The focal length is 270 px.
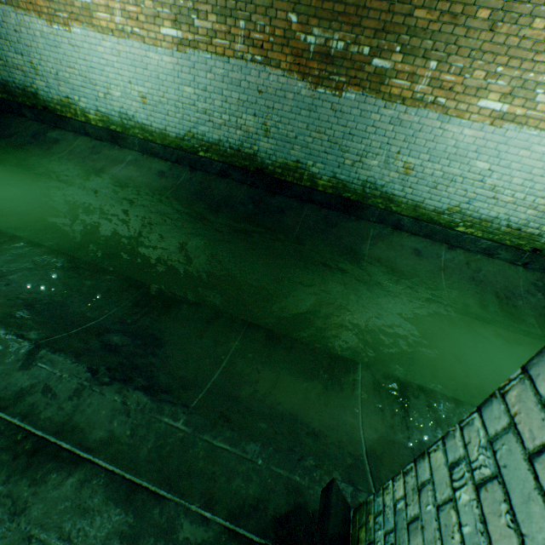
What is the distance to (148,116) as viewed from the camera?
534 centimetres

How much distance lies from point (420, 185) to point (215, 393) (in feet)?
14.8

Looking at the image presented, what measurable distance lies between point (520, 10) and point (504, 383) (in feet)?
15.5

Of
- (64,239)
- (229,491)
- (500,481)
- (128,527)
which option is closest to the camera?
(500,481)

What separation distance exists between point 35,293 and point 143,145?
407 centimetres

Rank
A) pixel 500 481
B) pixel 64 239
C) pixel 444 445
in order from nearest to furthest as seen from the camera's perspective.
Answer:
pixel 500 481, pixel 444 445, pixel 64 239

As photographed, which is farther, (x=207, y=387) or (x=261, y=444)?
(x=207, y=387)

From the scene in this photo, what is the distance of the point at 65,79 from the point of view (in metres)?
5.45

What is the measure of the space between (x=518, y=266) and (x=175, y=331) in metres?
5.52

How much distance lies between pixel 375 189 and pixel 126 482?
499 centimetres

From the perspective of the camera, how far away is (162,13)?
4328 millimetres

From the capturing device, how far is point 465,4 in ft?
10.7

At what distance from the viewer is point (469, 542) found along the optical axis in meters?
0.65

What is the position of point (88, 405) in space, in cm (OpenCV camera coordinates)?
(-116, 84, 172)

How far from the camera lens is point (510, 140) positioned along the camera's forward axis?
3.93 metres

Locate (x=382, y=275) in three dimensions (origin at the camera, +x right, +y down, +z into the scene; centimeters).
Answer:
(172, 5, 425)

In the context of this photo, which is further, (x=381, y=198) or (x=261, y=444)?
(x=381, y=198)

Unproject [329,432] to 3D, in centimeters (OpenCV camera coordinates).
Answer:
(43, 121, 206)

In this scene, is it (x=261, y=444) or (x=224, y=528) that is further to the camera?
(x=261, y=444)

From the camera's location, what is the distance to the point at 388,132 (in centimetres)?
431

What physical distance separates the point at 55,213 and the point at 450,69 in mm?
6049

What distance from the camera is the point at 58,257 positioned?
10.6 ft

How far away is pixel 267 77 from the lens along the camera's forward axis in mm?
4391
